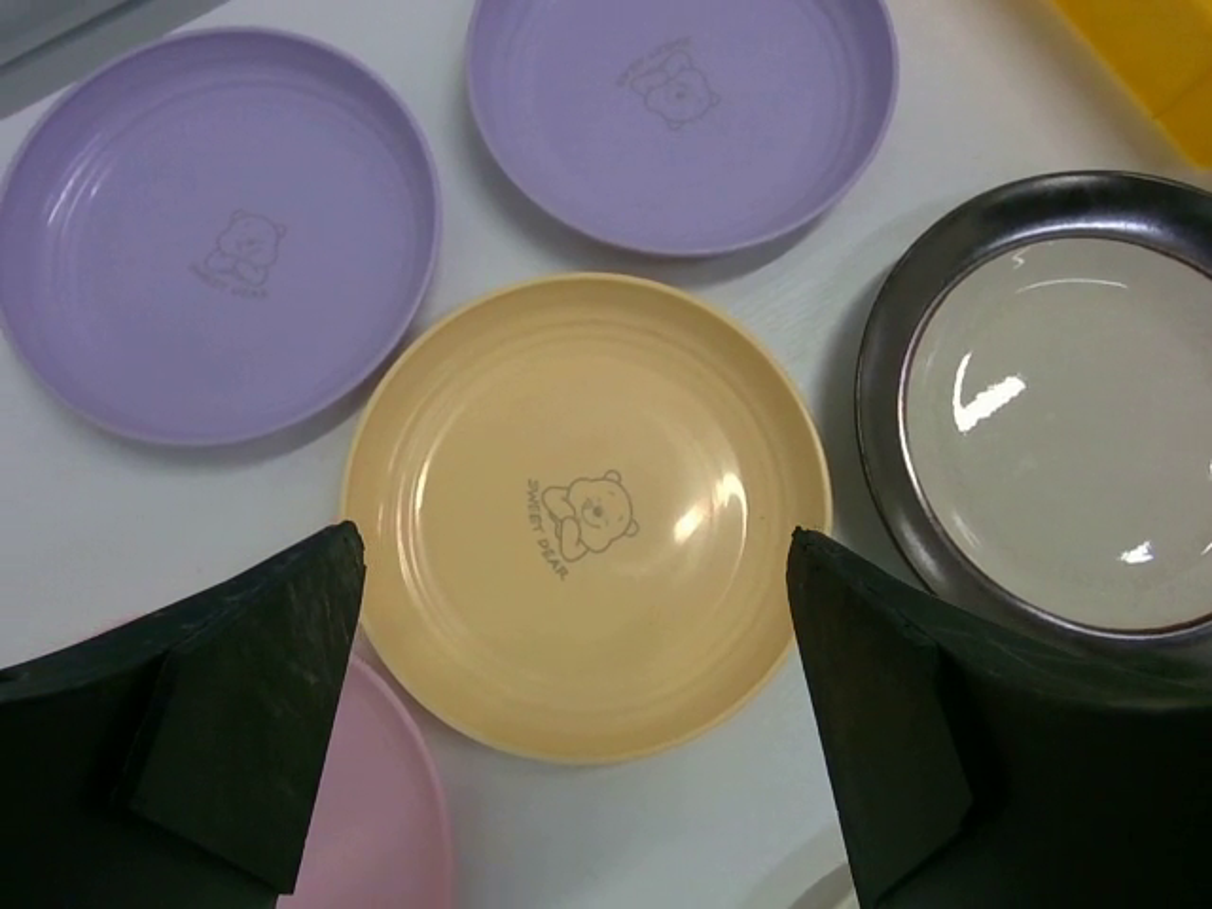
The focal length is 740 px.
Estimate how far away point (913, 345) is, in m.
0.319
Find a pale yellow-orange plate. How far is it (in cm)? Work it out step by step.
Pixel: (588, 472)
Edges: (503, 749), (658, 284)
Apparent span = √((658 − 503)² + (749 − 284)²) = 490 px
Real span ≈ 20.0 cm
Distance = focal length × real span / apparent span = 740 × 20.0 / 490 = 30.2 cm
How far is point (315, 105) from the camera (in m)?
0.354
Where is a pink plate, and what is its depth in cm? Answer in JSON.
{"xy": [375, 851], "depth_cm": 29.4}
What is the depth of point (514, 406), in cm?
33.0
